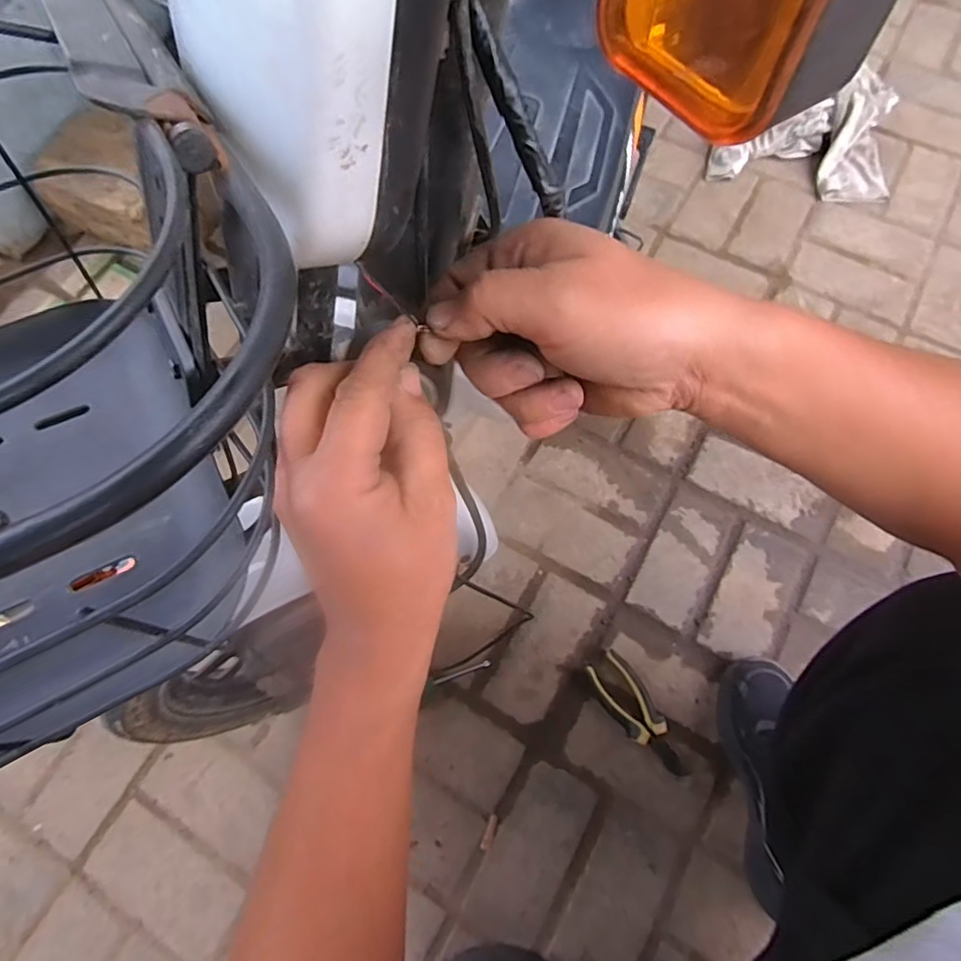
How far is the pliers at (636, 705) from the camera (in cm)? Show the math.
Edges: (594, 656), (686, 776)
Actual span across the line of sight ~ 18.4 cm
Span in pixels = sqrt((686 - 594)**2 + (776 - 656)**2) = 151 px
Focal length ~ 560 px
Depth = focal length * actual span / span in pixels = 560 * 18.4 / 151 = 68.2 cm
